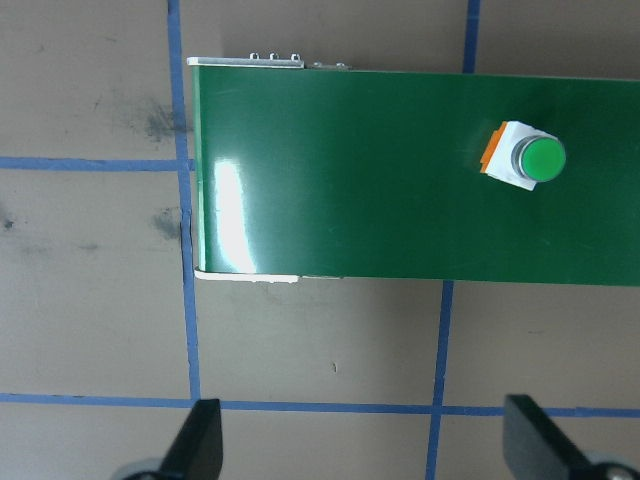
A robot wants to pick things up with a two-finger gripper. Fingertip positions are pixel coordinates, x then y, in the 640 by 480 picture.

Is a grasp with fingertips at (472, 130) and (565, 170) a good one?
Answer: Yes

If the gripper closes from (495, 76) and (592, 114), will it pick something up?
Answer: No

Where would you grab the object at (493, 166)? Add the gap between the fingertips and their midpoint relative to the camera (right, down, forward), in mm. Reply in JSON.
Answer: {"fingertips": [[455, 147], [575, 167]], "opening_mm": 87, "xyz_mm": [133, -56, 322]}

